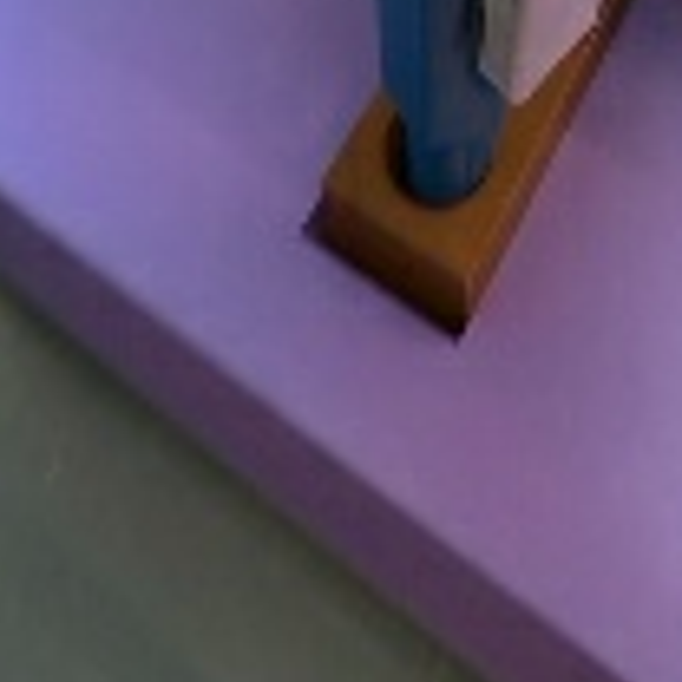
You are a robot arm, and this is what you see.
Query: Which has the larger distance to the camera, point column 259, row 363 or point column 245, row 534?
Result: Point column 245, row 534 is further away.
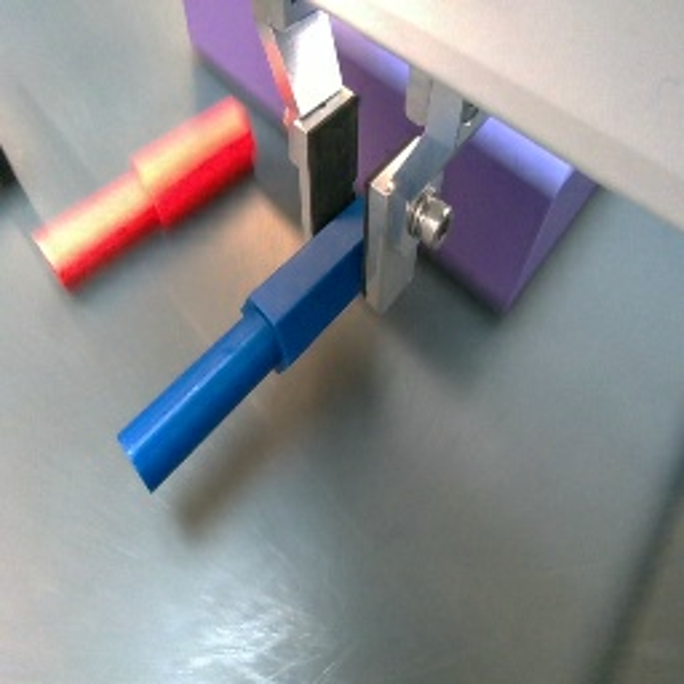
Query: Which has the larger distance to the camera, point column 666, row 329 or point column 54, row 185?
Result: Point column 54, row 185 is further away.
